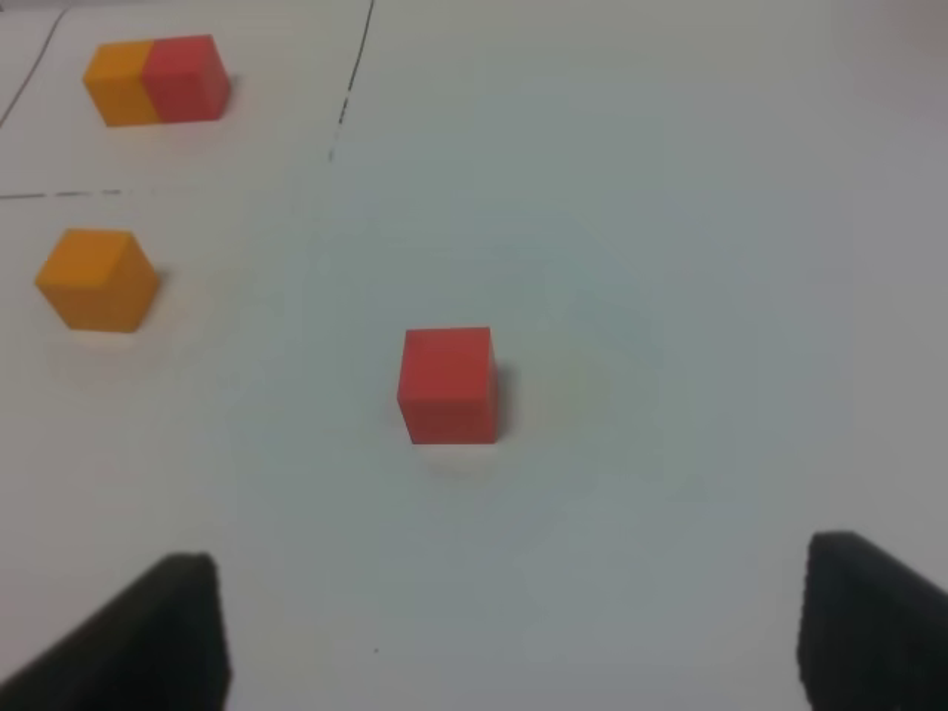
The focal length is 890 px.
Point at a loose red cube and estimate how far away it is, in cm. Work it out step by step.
Position in the image: (448, 385)
Edge pixels: (448, 329), (448, 443)
Size in pixels = 443 - 329 = 114 px
Real size ≈ 5.4 cm
Distance = focal length · real size / size in pixels = 890 · 5.4 / 114 = 42.2 cm
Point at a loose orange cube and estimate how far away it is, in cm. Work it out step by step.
Position in the image: (97, 279)
Edge pixels: (94, 331), (100, 230)
Size in pixels = √((100 - 94)² + (331 - 230)²) = 101 px
Real size ≈ 5.5 cm
Distance = focal length · real size / size in pixels = 890 · 5.5 / 101 = 48.5 cm
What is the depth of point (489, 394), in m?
0.40
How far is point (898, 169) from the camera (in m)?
0.50
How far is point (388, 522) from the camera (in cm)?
40.0
